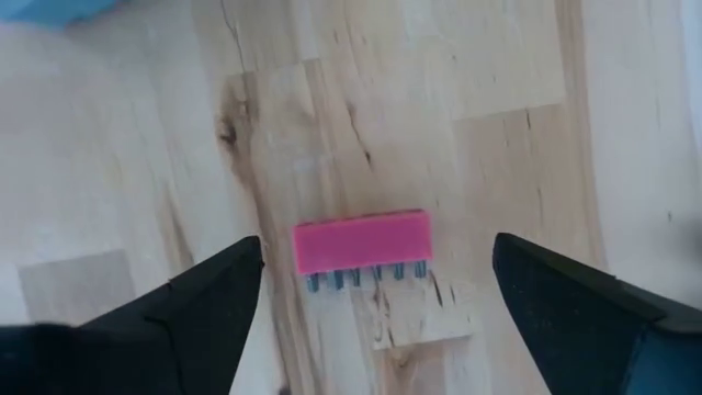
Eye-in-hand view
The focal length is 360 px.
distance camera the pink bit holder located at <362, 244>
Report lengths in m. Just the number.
0.121
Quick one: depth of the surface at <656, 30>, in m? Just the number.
0.134
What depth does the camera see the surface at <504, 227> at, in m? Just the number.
0.137
